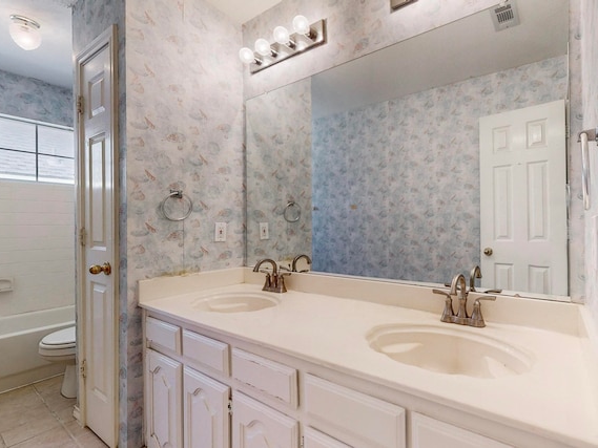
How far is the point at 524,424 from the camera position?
0.59 meters

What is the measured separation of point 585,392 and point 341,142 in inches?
53.8

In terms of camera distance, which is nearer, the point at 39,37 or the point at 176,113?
the point at 176,113

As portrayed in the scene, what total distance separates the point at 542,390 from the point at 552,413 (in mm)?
94

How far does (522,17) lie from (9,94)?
3822mm

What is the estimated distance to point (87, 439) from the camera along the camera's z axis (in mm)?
1835

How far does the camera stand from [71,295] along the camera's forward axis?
3142 mm

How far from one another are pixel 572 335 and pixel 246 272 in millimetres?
1617

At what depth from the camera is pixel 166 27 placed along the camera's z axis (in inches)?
68.8

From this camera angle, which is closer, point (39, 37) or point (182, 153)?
point (182, 153)

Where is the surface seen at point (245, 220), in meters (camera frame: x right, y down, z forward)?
(-0.35, -0.02, 2.14)

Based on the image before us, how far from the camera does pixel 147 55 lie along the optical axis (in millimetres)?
1678

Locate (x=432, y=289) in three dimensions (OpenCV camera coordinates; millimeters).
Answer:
(540, 263, 1300)

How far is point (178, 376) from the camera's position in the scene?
55.7 inches

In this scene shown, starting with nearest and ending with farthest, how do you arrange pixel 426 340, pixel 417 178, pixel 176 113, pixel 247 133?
1. pixel 426 340
2. pixel 417 178
3. pixel 176 113
4. pixel 247 133

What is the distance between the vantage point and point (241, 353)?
115 cm

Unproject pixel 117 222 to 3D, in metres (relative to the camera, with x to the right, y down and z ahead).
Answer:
(-0.90, -0.01, 1.67)

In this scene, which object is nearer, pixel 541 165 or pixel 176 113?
pixel 541 165

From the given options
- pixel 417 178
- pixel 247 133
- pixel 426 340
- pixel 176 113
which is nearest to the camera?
pixel 426 340

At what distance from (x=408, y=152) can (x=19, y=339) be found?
2.92 m

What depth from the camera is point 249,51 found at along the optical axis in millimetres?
1957

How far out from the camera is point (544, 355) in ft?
2.86

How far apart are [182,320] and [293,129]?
121 cm
